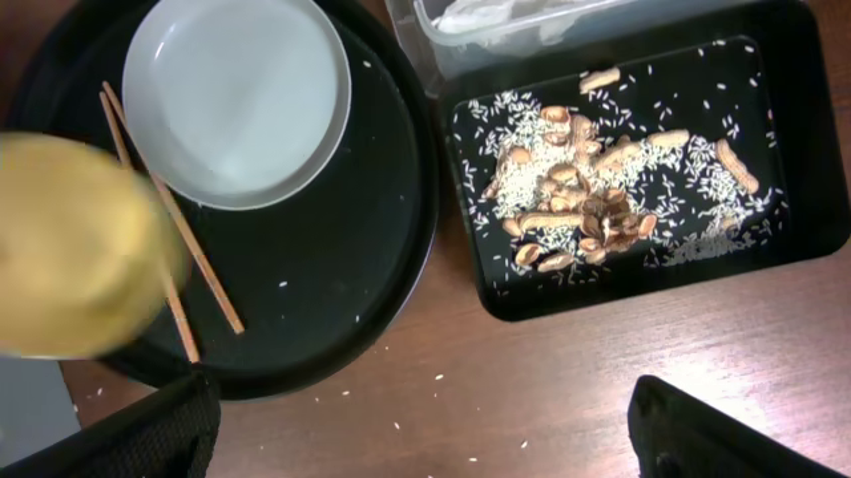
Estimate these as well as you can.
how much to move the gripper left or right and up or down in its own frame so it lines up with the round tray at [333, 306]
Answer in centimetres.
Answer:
8 to the left and 13 down
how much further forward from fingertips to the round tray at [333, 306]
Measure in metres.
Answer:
0.23
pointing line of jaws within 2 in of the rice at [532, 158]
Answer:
No.
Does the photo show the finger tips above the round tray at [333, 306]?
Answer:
No.
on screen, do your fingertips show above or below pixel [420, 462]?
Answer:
Above.
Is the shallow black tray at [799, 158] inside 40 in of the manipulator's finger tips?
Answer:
Yes.
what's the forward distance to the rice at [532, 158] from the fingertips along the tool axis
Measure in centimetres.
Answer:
27
